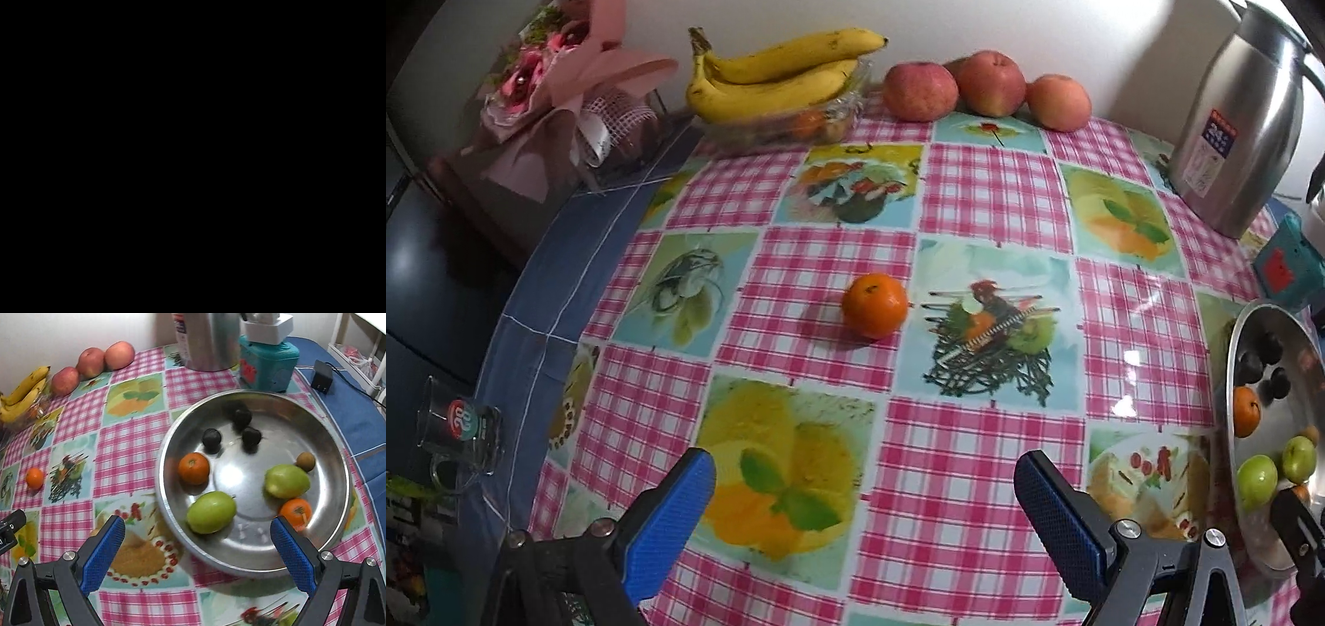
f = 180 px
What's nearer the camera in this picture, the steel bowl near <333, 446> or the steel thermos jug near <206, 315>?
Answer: the steel bowl
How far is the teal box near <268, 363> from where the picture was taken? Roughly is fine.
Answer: 0.21 metres
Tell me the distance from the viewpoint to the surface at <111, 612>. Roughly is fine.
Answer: 0.16 metres
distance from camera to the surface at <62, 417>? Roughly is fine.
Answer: 0.31 metres
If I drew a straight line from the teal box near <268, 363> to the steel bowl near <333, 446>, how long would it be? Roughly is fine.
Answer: 0.14 metres
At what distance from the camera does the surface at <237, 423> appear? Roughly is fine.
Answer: 0.24 metres
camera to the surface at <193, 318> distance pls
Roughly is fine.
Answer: 0.22 metres
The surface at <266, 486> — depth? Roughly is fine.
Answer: 0.19 metres
